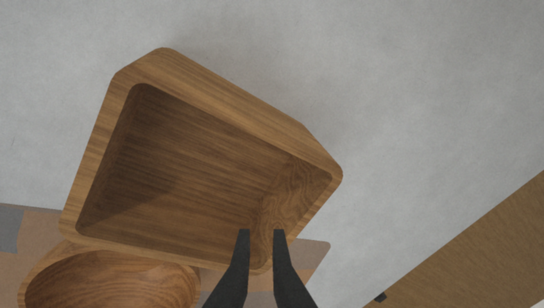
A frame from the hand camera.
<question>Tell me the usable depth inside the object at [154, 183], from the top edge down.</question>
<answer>About 0.065 meters.</answer>
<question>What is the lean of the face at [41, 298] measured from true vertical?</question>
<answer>About 8 degrees.</answer>
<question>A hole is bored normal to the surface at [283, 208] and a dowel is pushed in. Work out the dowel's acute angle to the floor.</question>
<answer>About 0 degrees.</answer>
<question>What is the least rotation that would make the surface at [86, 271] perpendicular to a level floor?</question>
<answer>About 48 degrees.</answer>
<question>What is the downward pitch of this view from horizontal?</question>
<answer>About 58 degrees.</answer>
